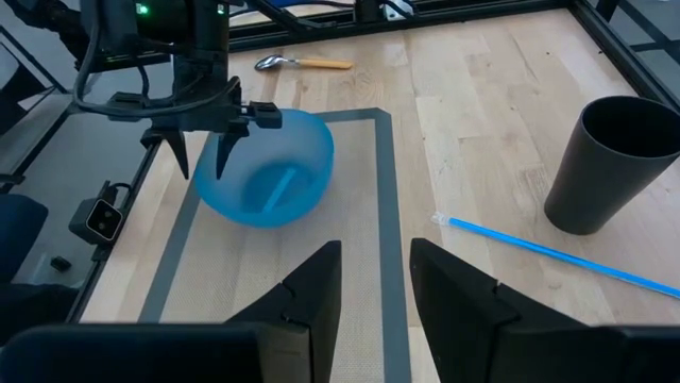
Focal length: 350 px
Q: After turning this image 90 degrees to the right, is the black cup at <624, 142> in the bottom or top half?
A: bottom
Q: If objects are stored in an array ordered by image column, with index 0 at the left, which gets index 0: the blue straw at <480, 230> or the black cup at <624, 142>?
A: the blue straw
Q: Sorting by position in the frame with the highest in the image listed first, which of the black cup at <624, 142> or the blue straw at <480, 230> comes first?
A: the black cup
